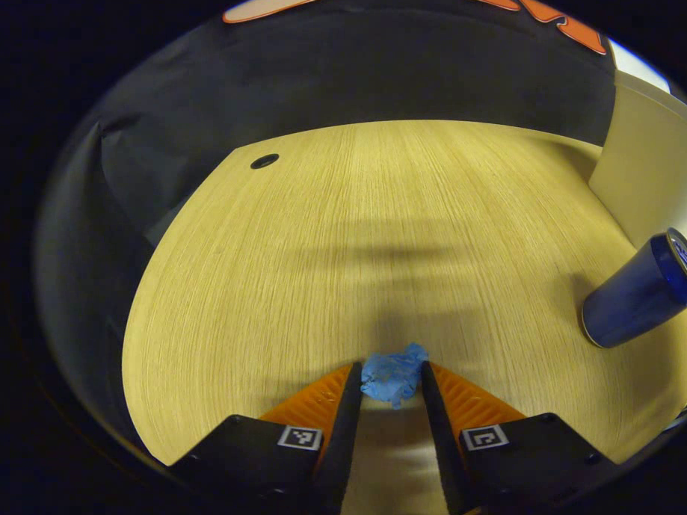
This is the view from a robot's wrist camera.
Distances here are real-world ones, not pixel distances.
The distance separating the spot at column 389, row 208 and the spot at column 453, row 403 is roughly 0.203 m.
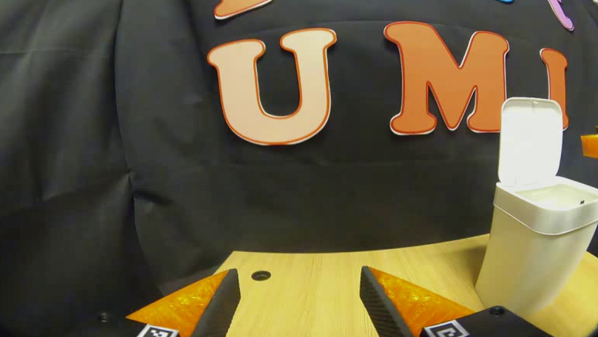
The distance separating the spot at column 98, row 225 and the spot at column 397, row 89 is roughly 0.805 m.
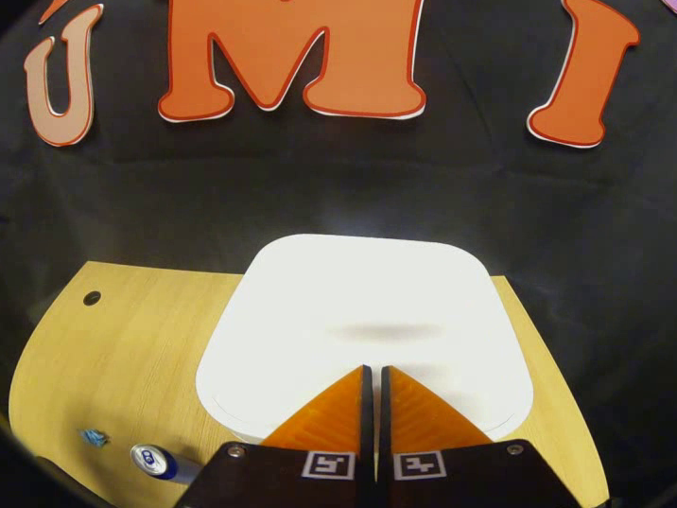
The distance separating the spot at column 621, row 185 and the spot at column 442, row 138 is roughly 0.369 m.
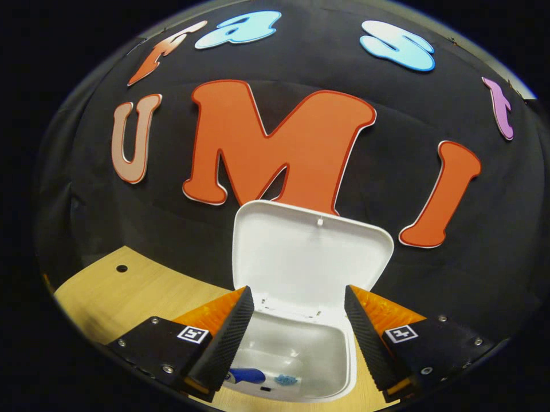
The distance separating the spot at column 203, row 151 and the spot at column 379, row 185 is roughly 0.323 m.
